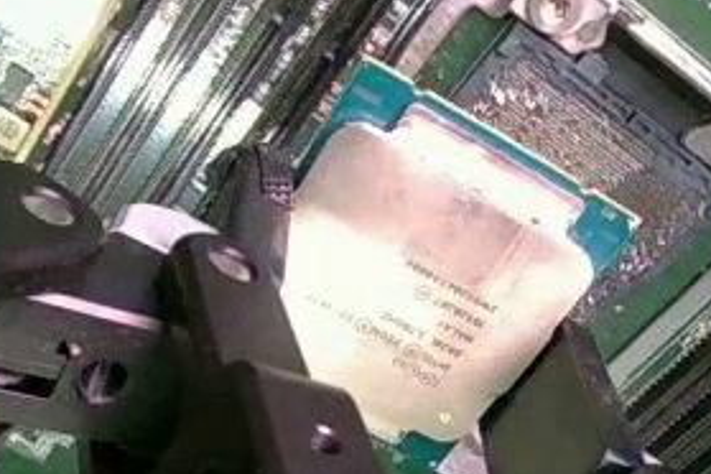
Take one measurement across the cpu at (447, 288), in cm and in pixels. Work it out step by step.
True span ≈ 4.4 cm
Edges: (291, 194), (540, 344)
Span in the image = √((540 − 291)² + (344 − 194)²) = 291 px
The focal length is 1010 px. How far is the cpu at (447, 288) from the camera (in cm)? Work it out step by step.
Depth = focal length × true span / span in the image = 1010 × 4.4 / 291 = 15.3 cm
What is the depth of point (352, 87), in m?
0.145
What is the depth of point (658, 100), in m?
0.172
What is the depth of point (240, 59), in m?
0.170
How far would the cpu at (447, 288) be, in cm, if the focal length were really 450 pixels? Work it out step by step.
Depth = focal length × true span / span in the image = 450 × 4.4 / 291 = 6.8 cm
